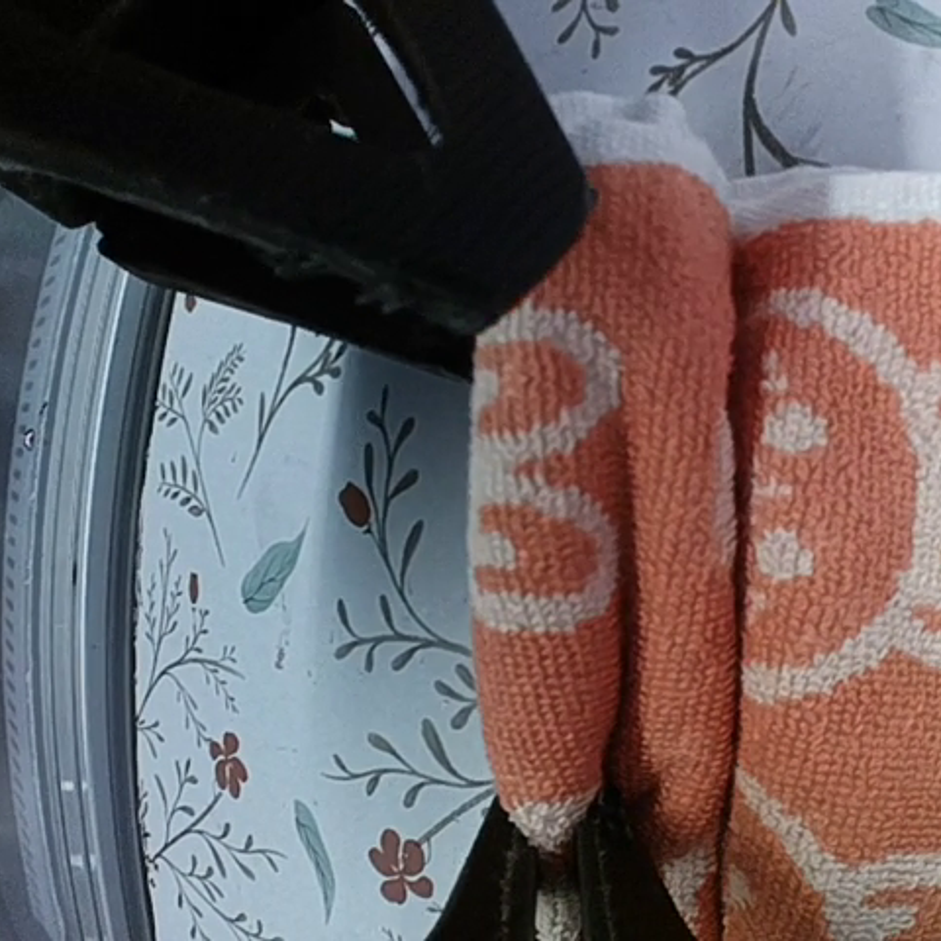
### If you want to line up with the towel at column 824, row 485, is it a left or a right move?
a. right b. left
a. right

